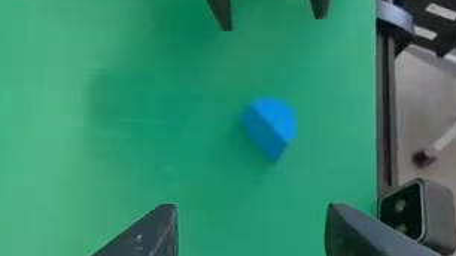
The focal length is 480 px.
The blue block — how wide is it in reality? 3.7 centimeters
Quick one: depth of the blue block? 32.1 centimeters
